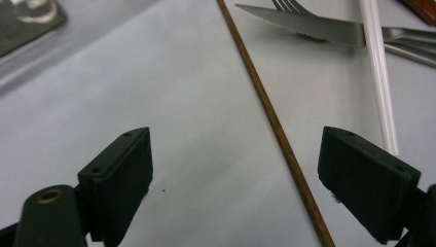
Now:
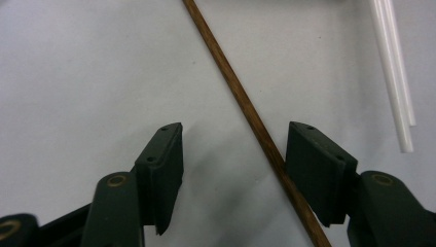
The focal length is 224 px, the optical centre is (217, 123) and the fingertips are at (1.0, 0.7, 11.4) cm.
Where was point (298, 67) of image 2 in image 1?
[317, 104]
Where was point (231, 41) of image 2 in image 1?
[269, 80]
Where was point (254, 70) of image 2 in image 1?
[285, 102]
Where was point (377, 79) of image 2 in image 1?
[374, 120]
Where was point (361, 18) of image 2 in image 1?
[364, 73]
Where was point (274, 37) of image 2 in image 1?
[300, 80]
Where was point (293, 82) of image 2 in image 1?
[312, 115]
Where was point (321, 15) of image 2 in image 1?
[336, 69]
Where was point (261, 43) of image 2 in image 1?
[291, 84]
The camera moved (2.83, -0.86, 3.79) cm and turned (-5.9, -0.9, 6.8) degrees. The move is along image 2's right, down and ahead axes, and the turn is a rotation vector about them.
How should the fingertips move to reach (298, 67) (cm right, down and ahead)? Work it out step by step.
Same point in image 1: (317, 104)
Lens distortion: small
Without the rotation = (317, 104) rotated by (5.9, 0.9, -6.8) degrees = (319, 68)
Parallax in x = 319 - 298 = 21 px
Pixels from centre = 319 - 217 = 102 px
Depth = (focal length * move right - pixels from centre * move ahead) / parallax = (224 * 2.83 - 102 * 3.79) / 21 = (633.92 - 386.58) / 21 = 247.34 / 21 = 11.8 cm
Right of the camera = (x - centre x) * depth / focal length = (298 - 217) * 11.8 / 224 = 4.3 cm
Down from the camera = (y - centre y) * depth / focal length = (67 - 123) * 11.8 / 224 = -3.0 cm
Offset = (right, down, depth) - fingertips = (4.3, -3.0, 11.8) - (1.0, 0.7, 11.4) = (3.3, -3.7, 0.4) cm
Between the fingers? no
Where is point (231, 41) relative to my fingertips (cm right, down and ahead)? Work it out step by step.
Same point in image 1: (269, 80)
Lens distortion: small
Without the rotation = (269, 80) rotated by (5.9, 0.9, -6.8) degrees = (267, 49)
Parallax in x = 267 - 231 = 36 px
Pixels from centre = 267 - 217 = 50 px
Depth = (focal length * move right - pixels from centre * move ahead) / parallax = (224 * 2.83 - 50 * 3.79) / 36 = (633.92 - 189.5) / 36 = 444.42 / 36 = 12.3 cm
Right of the camera = (x - centre x) * depth / focal length = (231 - 217) * 12.3 / 224 = 0.8 cm
Down from the camera = (y - centre y) * depth / focal length = (41 - 123) * 12.3 / 224 = -4.5 cm
Offset = (right, down, depth) - fingertips = (0.8, -4.5, 12.3) - (1.0, 0.7, 11.4) = (-0.2, -5.2, 0.9) cm
Between the fingers? no
